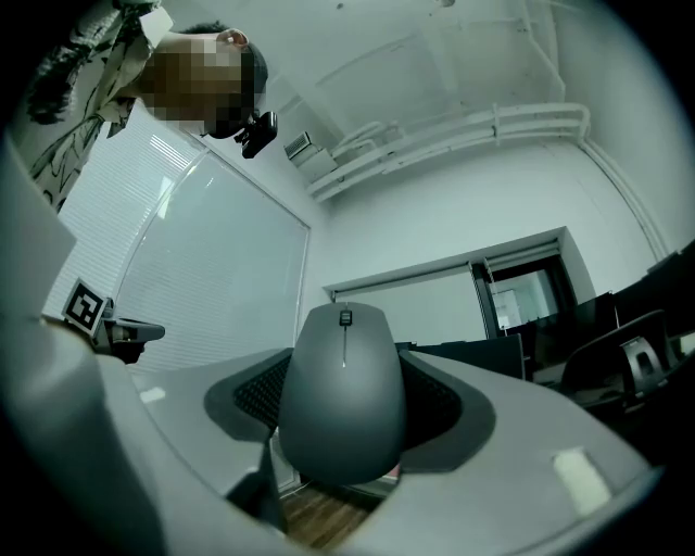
Q1. Quick one: depth of the mouse at (343, 390), in metres? Return JSON.
A1. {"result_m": 0.08}

Q2. Distance from camera to the surface at (343, 301): does it exceed 0.9m? Return JSON.
A2. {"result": true}

Q3. The surface at (254, 295) is how far from the camera, in metres? Return JSON.
A3. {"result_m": 1.02}

Q4. What's the depth of the surface at (316, 260) in this frame, in metres? Return JSON.
A4. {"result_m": 1.63}

